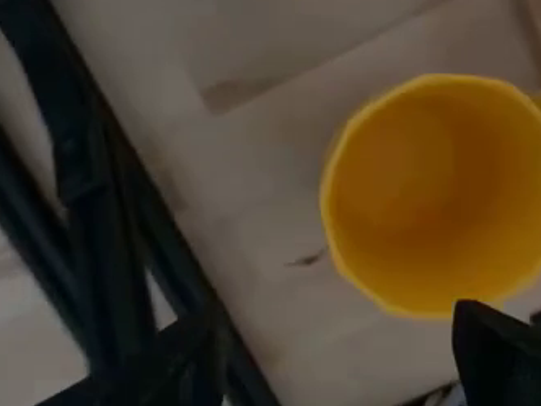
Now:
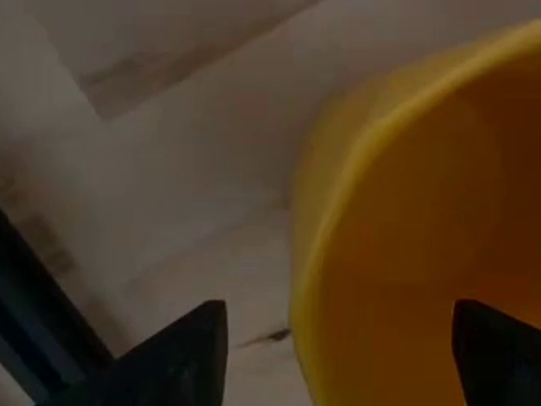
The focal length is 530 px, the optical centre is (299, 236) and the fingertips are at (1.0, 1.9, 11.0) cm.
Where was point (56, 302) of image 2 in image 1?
[176, 227]
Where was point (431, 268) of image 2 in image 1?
[412, 220]
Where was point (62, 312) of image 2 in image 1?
[178, 237]
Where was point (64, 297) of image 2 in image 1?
[180, 225]
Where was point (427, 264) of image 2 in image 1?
[410, 218]
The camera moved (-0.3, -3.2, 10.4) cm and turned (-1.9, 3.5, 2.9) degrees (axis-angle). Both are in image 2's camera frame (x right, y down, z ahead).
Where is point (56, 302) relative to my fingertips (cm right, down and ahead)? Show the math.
In image 1: (176, 227)
Lens distortion: small
With the camera's turn undone = (176, 227) rotated by (1.9, -3.5, -2.9) degrees = (140, 216)
Parallax in y = 216 - 302 = -86 px
Pixels from centre = 216 - 236 = -20 px
Depth = (focal length * move down - pixels from centre * move ahead) / parallax = (530 * (-3.2) - (-20) * 10.4) / (-86) = (-1696 - (-208)) / (-86) = -1488 / (-86) = 17.3 cm
Right of the camera = (x - centre x) * depth / focal length = (56 - 299) * 17.3 / 530 = -7.9 cm
Down from the camera = (y - centre y) * depth / focal length = (302 - 236) * 17.3 / 530 = 2.2 cm
From the fingertips = (right, down, depth) - fingertips = (-7.9, 2.2, 17.3) - (1.0, 1.9, 11.0) = (-8.9, 0.3, 6.3) cm
If I closed now, would that point be between the fingertips? no
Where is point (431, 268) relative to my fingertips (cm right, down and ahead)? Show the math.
In image 1: (412, 220)
Lens distortion: small
With the camera's turn undone = (412, 220) rotated by (1.9, -3.5, -2.9) degrees = (377, 198)
Parallax in y = 198 - 268 = -70 px
Pixels from centre = 198 - 236 = -38 px
Depth = (focal length * move down - pixels from centre * move ahead) / parallax = (530 * (-3.2) - (-38) * 10.4) / (-70) = (-1696 - (-395.2)) / (-70) = -1300.8 / (-70) = 18.6 cm
Right of the camera = (x - centre x) * depth / focal length = (431 - 299) * 18.6 / 530 = 4.6 cm
Down from the camera = (y - centre y) * depth / focal length = (268 - 236) * 18.6 / 530 = 1.1 cm
From the fingertips = (right, down, depth) - fingertips = (4.6, 1.1, 18.6) - (1.0, 1.9, 11.0) = (3.6, -0.8, 7.6) cm
If I closed now, would that point be between the fingertips? no
